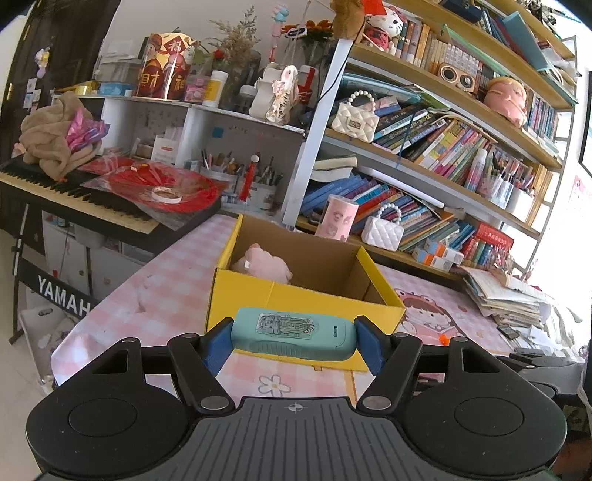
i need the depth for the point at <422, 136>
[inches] 29.8
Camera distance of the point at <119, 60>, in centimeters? 84.4
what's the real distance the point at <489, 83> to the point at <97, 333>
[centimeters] 119.8
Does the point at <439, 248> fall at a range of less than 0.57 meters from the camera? no
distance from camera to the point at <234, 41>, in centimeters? 67.0
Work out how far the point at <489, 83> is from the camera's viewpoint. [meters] 0.634
